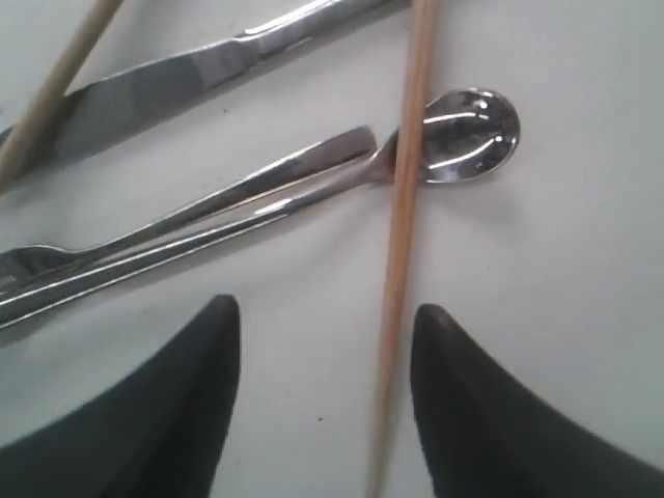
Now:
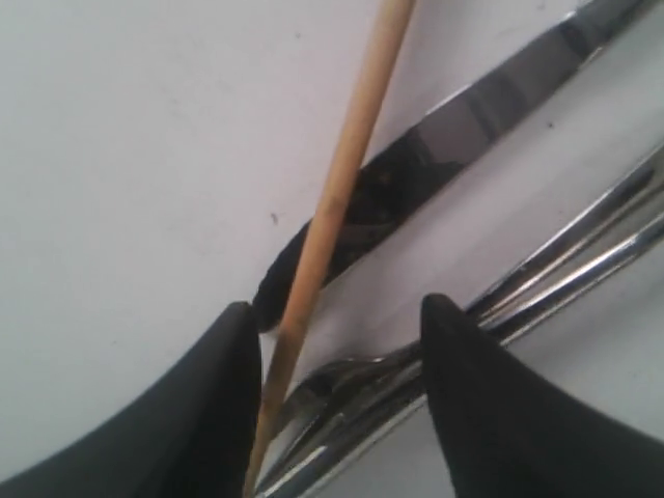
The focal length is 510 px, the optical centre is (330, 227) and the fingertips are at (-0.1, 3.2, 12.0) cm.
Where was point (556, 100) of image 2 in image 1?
[232, 92]
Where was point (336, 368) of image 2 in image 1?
[31, 250]
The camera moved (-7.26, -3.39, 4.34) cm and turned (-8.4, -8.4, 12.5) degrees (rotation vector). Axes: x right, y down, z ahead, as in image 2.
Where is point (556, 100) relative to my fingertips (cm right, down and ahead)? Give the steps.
Same point in image 1: (232, 92)
Lens distortion: small
With the camera's turn undone = (232, 92) rotated by (8.4, 8.4, -12.5) degrees = (269, 30)
Shift in x = 269 - 556 = -287 px
Pixels from centre = 269 - 330 = -61 px
Depth = (focal length × move right - pixels from centre × move ahead) / shift = (510 × (-7.26) - (-61) × 4.34) / (-287) = (-3702.6 - (-264.74)) / (-287) = -3437.86 / (-287) = 12.0 cm
Right of the camera = (x - centre x) × depth / focal length = (556 - 330) × 12.0 / 510 = 5.3 cm
Down from the camera = (y - centre y) × depth / focal length = (100 - 227) × 12.0 / 510 = -3.0 cm
From the fingertips = (right, down, depth) - fingertips = (5.3, -3.0, 12.0) - (-0.1, 3.2, 12.0) = (5.4, -6.2, 0.0) cm
Between the fingers? no
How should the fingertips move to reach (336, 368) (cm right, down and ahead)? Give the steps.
Same point in image 1: (31, 250)
Lens distortion: small
With the camera's turn undone = (31, 250) rotated by (8.4, 8.4, -12.5) degrees = (128, 228)
Shift in x = 128 - 336 = -208 px
Pixels from centre = 128 - 330 = -202 px
Depth = (focal length × move right - pixels from centre × move ahead) / shift = (510 × (-7.26) - (-202) × 4.34) / (-208) = (-3702.6 - (-876.68)) / (-208) = -2825.92 / (-208) = 13.6 cm
Right of the camera = (x - centre x) × depth / focal length = (336 - 330) × 13.6 / 510 = 0.2 cm
Down from the camera = (y - centre y) × depth / focal length = (368 - 227) × 13.6 / 510 = 3.8 cm
From the fingertips = (right, down, depth) - fingertips = (0.2, 3.8, 13.6) - (-0.1, 3.2, 12.0) = (0.3, 0.6, 1.6) cm
Between the fingers? maybe
